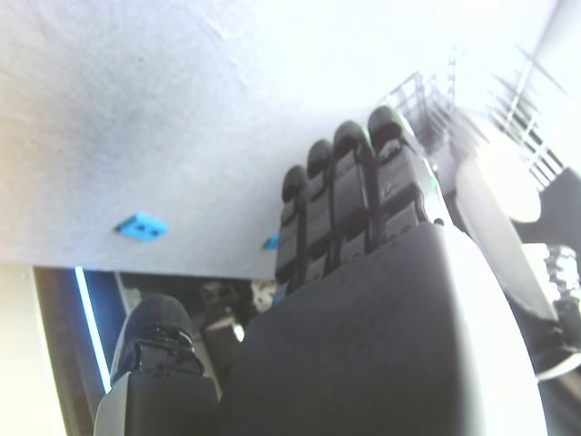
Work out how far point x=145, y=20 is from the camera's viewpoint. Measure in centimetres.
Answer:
Point x=145, y=20 sits about 16.2 cm away.
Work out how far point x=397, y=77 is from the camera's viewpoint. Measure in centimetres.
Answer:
Point x=397, y=77 sits about 31.0 cm away.
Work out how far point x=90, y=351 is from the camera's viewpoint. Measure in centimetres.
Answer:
Point x=90, y=351 sits about 47.1 cm away.
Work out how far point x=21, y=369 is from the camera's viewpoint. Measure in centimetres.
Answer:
Point x=21, y=369 sits about 39.5 cm away.
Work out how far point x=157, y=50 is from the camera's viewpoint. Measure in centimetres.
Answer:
Point x=157, y=50 sits about 17.8 cm away.
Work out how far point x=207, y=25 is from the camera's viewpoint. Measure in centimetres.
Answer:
Point x=207, y=25 sits about 18.1 cm away.
